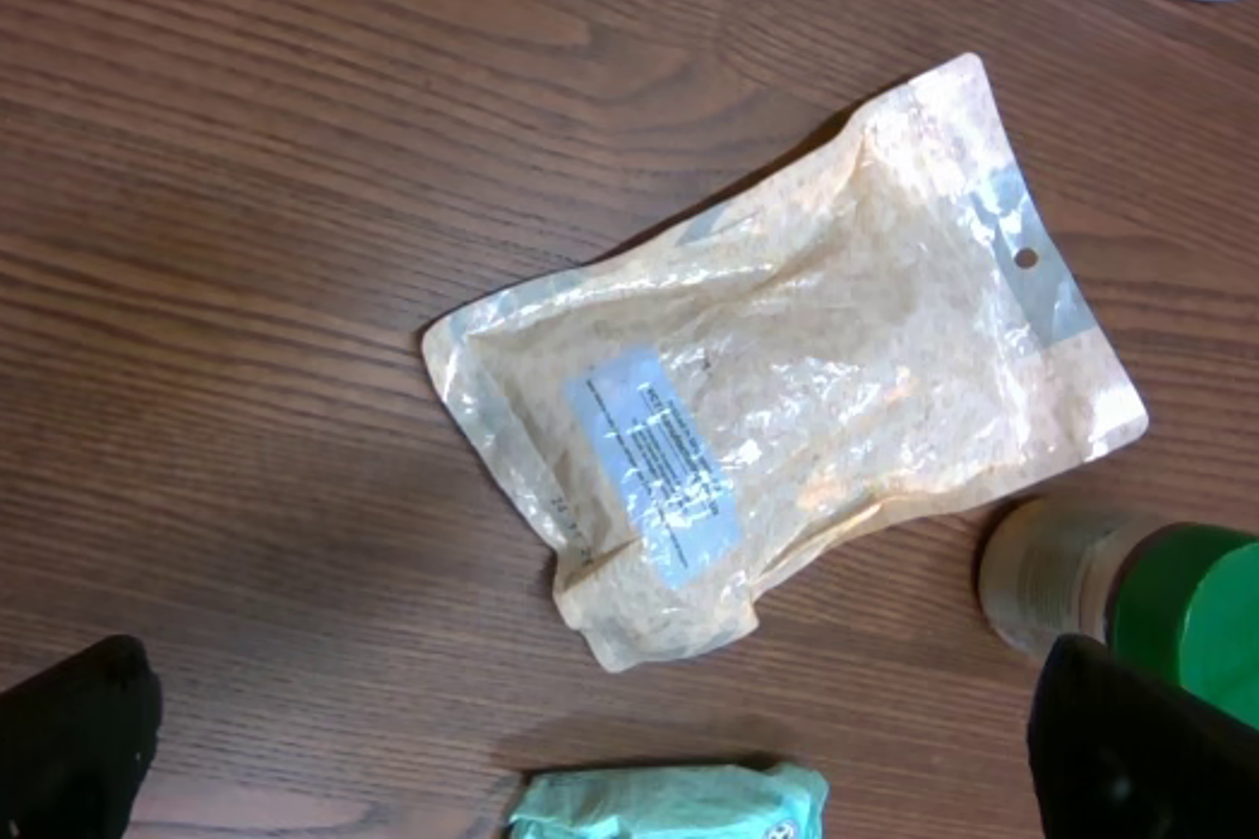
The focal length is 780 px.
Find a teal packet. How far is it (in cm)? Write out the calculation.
Position in the image: (731, 801)
Endpoints: (520, 801), (822, 801)
Size in the image = 822 - 520 = 302 px
Real size ≈ 11.2 cm
Distance = focal length * real size / size in the image = 780 * 11.2 / 302 = 28.9 cm
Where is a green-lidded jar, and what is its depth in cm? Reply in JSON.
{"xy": [1185, 590], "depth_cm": 24.7}
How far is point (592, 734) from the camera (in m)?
0.288
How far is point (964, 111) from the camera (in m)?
0.285
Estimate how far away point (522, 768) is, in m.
0.283
